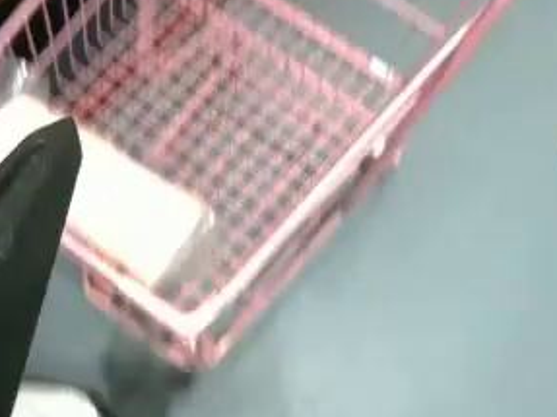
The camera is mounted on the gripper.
Prompt: Less than 2 feet from the camera: is that where the spot at pixel column 358, row 258 is? Write 1 for yes and 0 for no.
Response: 0

Prompt: Less than 2 feet from the camera: is that where the spot at pixel column 416, row 225 is? Write 1 for yes and 0 for no.
Response: 0

Prompt: Less than 6 feet from the camera: is that where the spot at pixel column 546, row 410 is? Write 1 for yes and 0 for no.
Response: 1

Prompt: Less than 7.3 feet from the camera: is that where the spot at pixel column 484, row 336 is? Write 1 for yes and 0 for no.
Response: 1

